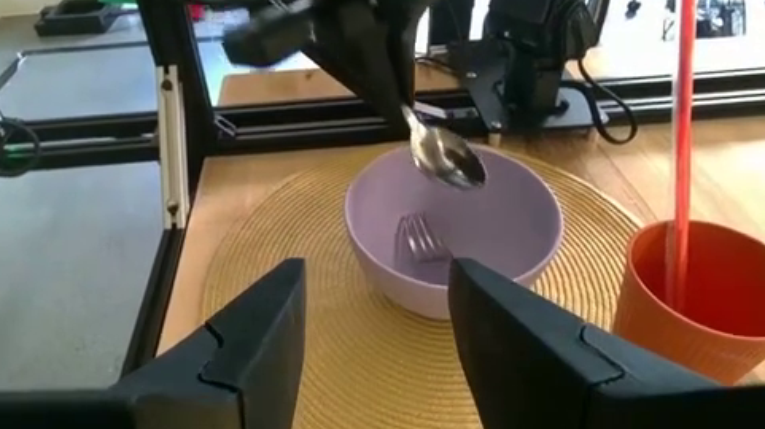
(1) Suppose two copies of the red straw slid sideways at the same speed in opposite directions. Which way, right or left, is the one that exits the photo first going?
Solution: Right
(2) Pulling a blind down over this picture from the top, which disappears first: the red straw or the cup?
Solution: The red straw
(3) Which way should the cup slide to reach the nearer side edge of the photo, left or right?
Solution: Right
